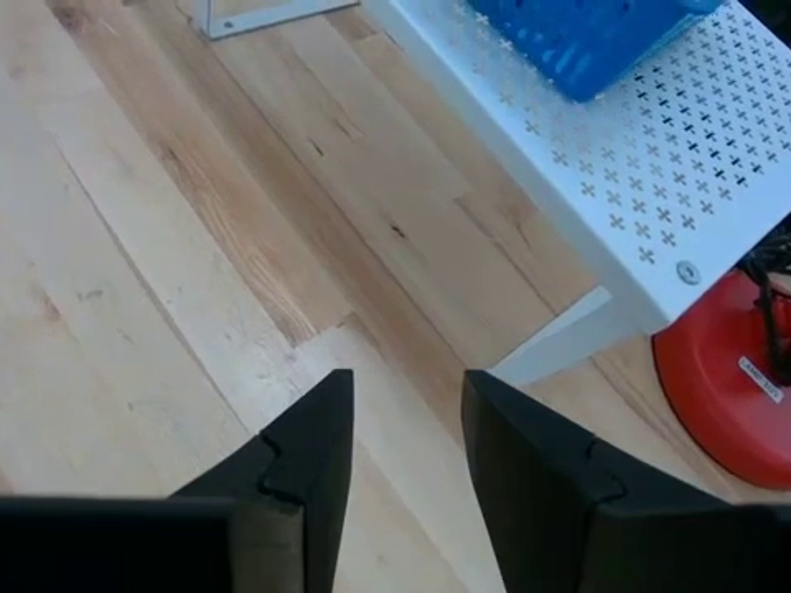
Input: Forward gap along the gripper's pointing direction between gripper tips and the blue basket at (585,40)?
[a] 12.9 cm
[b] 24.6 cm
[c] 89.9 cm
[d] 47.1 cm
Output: a
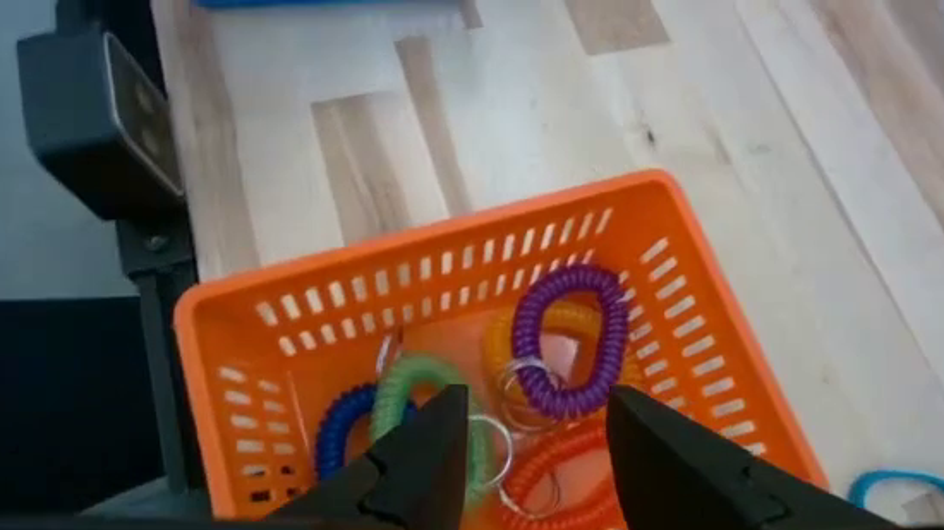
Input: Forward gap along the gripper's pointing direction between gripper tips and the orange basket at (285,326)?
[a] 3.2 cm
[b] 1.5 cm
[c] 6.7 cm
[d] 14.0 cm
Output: c
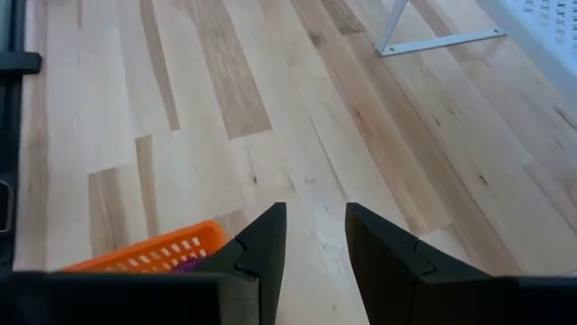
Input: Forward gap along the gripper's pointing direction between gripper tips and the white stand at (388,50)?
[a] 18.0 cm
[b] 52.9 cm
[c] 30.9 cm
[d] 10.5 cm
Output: c
